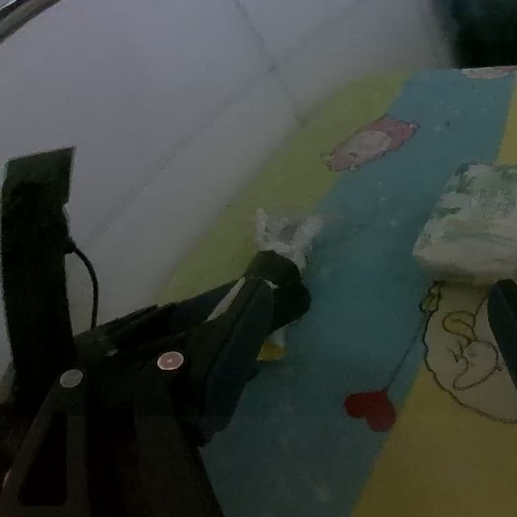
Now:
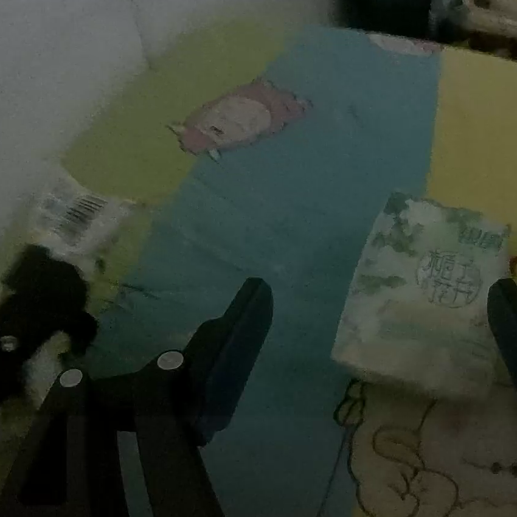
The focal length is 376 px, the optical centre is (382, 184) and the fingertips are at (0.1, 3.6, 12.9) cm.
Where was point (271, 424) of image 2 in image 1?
[372, 313]
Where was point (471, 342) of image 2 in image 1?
[502, 237]
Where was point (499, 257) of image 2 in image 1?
out of view
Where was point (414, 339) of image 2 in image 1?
[464, 239]
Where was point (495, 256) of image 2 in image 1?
out of view
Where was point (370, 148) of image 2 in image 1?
[459, 145]
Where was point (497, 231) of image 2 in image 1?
out of view
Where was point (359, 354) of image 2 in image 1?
[430, 251]
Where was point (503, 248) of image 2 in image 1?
out of view
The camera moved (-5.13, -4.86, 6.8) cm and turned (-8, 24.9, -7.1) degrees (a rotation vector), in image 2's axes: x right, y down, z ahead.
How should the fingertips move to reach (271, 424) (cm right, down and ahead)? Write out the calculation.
In image 1: (372, 313)
Lens distortion: too large to triangulate
Depth by eye ≈ 10.9 cm
Right of the camera ≈ -4.0 cm
Down from the camera ≈ 8.5 cm
Offset = (right, down, depth) - fingertips = (-4.0, 8.5, 10.9) - (0.1, 3.6, 12.9) = (-4.1, 4.9, -2.0) cm
Would the fingertips close on that exact spot? no
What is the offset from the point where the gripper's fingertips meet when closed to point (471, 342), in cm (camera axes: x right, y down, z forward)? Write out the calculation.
In image 1: (502, 237)
Lens distortion: large, but it has little effect on this depth
With the camera's turn undone = (502, 237) rotated by (8, -24.9, 7.1) degrees = (330, 186)
Disparity in y = 186 - 342 = -156 px
Pixels from centre = 186 - 184 = 2 px
Depth = (focal length * move down - pixels from centre * move ahead) / disparity = (376 * (-4.86) - 2 * 6.8) / (-156) = (-1827.36 - 13.6) / (-156) = -1840.96 / (-156) = 11.8 cm
Right of the camera ≈ 3.0 cm
Down from the camera ≈ 5.4 cm
Offset = (right, down, depth) - fingertips = (3.0, 5.4, 11.8) - (0.1, 3.6, 12.9) = (2.9, 1.8, -1.1) cm
Would the fingertips close on that exact spot? maybe
